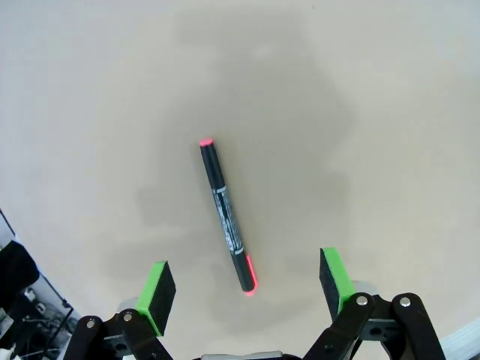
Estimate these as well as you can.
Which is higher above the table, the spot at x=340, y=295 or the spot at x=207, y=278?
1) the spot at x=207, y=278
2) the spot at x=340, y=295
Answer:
2) the spot at x=340, y=295
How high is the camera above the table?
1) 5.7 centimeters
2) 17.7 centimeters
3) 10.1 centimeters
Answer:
2) 17.7 centimeters
